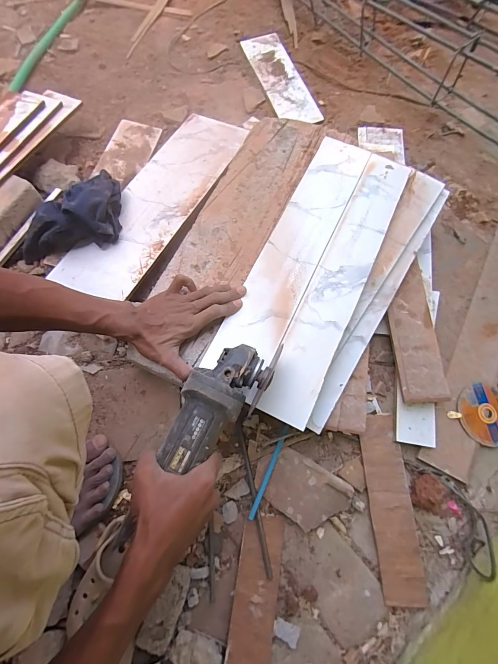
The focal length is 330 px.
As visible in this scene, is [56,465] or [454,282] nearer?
[56,465]

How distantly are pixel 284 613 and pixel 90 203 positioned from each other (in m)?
0.70

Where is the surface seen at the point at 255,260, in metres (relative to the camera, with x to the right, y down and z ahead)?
(0.008, -0.115, 0.523)

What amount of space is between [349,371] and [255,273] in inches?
8.35

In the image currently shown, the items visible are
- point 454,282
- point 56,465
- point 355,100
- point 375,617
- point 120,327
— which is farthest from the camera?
point 355,100

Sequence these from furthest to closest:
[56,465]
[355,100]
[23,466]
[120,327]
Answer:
[355,100], [120,327], [56,465], [23,466]

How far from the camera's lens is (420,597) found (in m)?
0.48

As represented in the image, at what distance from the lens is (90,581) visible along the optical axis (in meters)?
0.41

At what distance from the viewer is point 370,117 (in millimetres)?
757

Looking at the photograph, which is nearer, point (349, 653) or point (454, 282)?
point (349, 653)

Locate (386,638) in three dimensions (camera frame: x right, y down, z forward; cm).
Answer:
(18.8, 42.4, 47.4)

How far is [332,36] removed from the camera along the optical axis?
0.81 meters

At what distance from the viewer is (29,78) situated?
2.385 ft

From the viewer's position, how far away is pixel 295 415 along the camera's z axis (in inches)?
17.75

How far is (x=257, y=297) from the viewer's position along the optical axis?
0.50m

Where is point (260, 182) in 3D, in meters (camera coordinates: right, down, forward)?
(0.018, -0.265, 0.574)

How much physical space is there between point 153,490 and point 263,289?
30.7 cm

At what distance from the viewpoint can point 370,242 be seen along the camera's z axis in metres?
0.53

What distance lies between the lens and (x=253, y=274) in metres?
0.51

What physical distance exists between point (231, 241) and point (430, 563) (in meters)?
0.58

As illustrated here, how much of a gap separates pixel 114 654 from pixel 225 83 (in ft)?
3.26

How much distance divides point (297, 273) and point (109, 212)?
0.36 metres

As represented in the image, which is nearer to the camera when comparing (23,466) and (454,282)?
(23,466)
